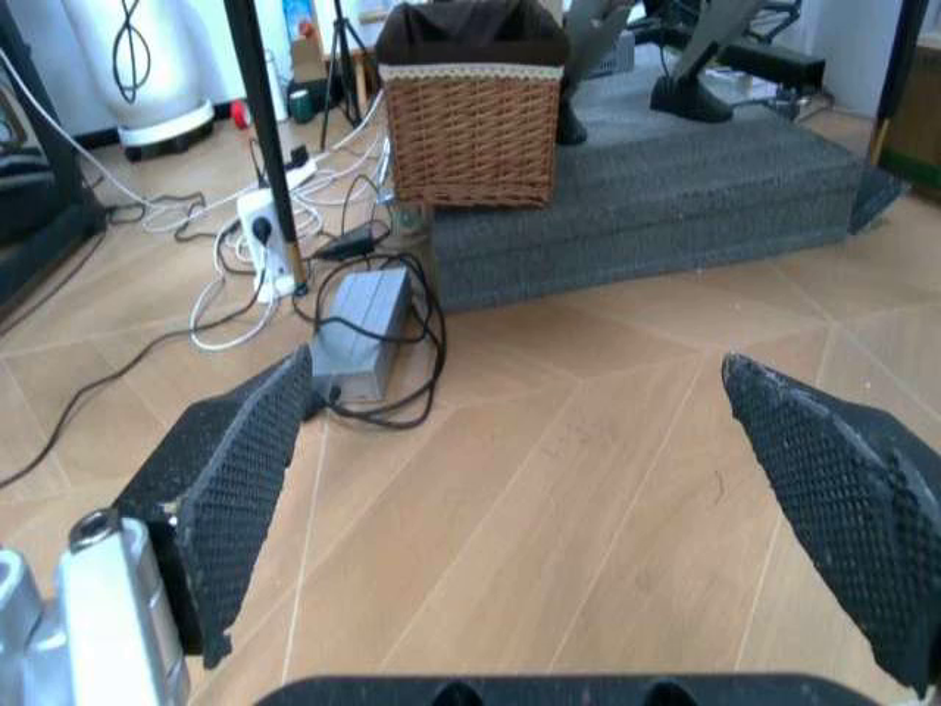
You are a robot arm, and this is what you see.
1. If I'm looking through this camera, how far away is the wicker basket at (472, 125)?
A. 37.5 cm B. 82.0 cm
B
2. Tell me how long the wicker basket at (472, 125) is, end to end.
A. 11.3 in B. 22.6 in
A
